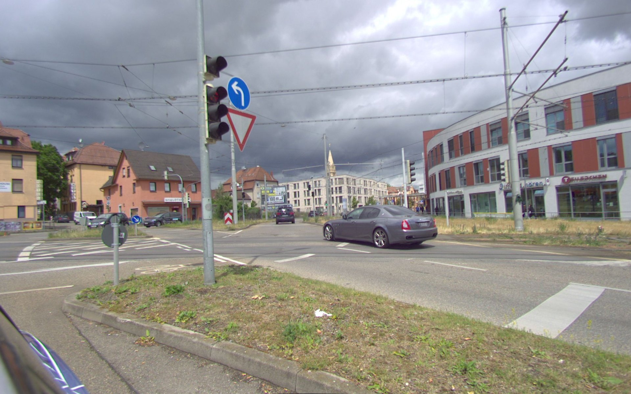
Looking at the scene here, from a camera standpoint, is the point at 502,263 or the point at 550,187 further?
the point at 550,187

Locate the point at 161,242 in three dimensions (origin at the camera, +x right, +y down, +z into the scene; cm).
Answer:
(-722, 218, 1591)

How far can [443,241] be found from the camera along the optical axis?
10027 millimetres

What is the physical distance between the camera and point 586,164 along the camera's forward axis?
97.3 ft

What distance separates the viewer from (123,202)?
49.0 metres

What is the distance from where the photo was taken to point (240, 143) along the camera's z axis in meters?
5.98

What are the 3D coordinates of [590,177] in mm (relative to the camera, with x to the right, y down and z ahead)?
(25053, -1584, 29401)

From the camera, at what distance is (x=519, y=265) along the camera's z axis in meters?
7.96

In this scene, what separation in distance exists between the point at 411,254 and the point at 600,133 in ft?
99.2

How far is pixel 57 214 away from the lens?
61.1 metres

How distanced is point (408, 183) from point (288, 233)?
820cm

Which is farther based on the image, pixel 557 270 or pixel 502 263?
pixel 502 263

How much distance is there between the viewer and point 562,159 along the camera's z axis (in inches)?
1231

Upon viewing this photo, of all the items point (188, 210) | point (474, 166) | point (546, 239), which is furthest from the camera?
point (188, 210)

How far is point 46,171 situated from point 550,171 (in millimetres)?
74518

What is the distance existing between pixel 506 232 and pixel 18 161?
46.2m

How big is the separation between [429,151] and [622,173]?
28.6 metres

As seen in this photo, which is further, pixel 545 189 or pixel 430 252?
pixel 545 189

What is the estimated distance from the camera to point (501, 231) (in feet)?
59.5

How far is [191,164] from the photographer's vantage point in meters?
55.4

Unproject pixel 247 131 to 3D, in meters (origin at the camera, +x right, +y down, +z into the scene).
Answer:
(-1.18, -1.18, 6.15)

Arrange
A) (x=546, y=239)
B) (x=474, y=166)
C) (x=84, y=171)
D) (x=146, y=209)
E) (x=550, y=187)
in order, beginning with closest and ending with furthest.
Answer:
(x=546, y=239), (x=550, y=187), (x=474, y=166), (x=146, y=209), (x=84, y=171)

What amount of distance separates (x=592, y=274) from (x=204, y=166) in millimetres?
8067
